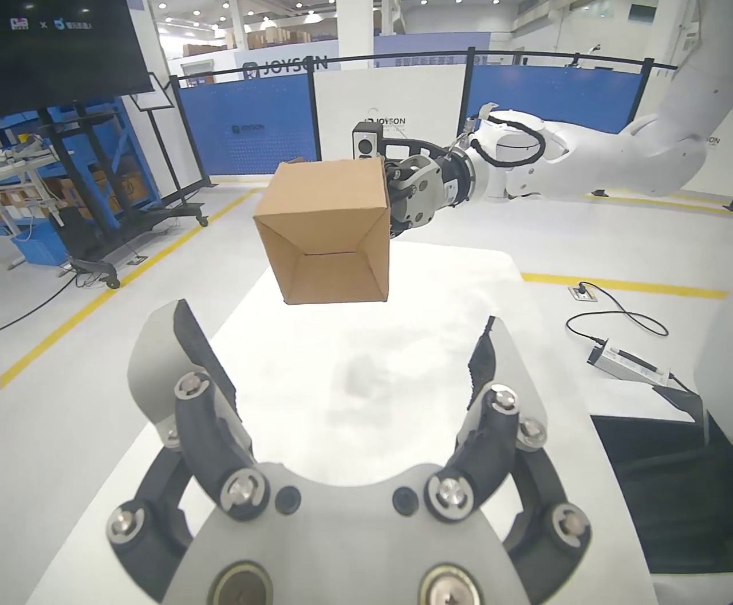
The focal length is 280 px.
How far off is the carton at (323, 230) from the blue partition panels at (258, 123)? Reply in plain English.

Roughly 339 cm.

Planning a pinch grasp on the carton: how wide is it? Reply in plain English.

About 8 cm.

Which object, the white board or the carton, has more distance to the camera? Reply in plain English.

The white board, it's more distant.

